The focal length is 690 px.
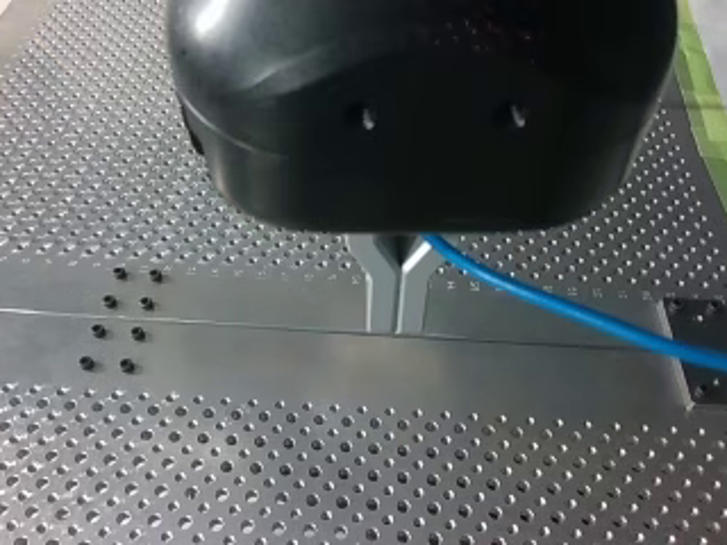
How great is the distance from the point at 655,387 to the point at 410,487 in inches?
8.01

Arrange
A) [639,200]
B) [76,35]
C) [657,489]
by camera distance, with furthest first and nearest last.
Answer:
[76,35] > [639,200] > [657,489]

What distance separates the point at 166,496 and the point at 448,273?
0.937ft

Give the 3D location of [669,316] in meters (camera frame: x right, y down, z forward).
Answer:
(0.243, 0.035, 0.558)

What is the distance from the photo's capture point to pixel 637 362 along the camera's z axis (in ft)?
1.749

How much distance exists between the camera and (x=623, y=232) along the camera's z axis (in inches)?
24.65

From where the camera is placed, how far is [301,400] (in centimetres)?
49.9

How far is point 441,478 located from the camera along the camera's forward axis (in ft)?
1.525

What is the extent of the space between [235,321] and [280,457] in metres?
0.125

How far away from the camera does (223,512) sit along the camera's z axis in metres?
0.441

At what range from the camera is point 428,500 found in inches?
17.88

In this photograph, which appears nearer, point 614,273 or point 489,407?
point 489,407

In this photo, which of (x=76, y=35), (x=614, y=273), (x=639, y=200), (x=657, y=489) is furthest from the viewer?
(x=76, y=35)

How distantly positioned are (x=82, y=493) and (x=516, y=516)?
285mm

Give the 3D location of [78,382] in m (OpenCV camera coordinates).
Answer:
(-0.210, 0.081, 0.502)

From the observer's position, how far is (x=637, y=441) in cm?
49.2

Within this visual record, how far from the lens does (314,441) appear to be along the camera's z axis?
1.569 ft

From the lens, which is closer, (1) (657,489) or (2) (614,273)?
(1) (657,489)

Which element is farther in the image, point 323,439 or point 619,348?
point 619,348

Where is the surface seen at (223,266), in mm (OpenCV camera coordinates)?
(-119, -5, 582)

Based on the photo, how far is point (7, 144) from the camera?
2.226 feet

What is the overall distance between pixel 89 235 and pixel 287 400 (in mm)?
246

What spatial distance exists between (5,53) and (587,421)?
727 millimetres
